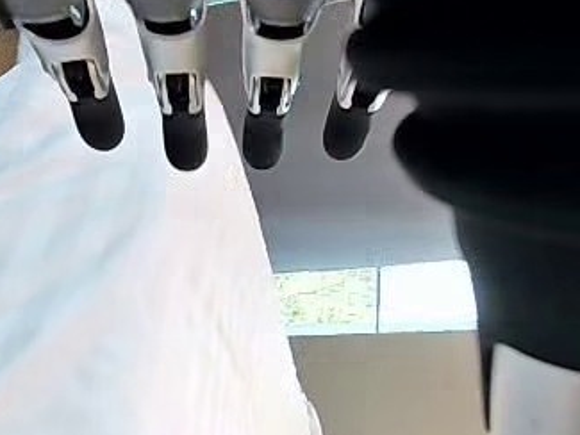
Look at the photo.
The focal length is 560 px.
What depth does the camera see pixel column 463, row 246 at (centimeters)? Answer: 7.0 centimeters
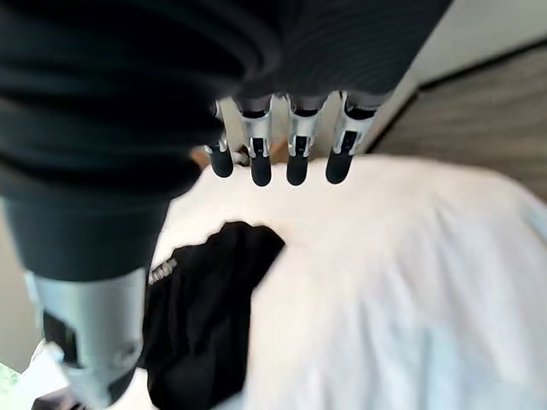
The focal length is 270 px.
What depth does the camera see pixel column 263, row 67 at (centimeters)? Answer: 6.5 centimeters
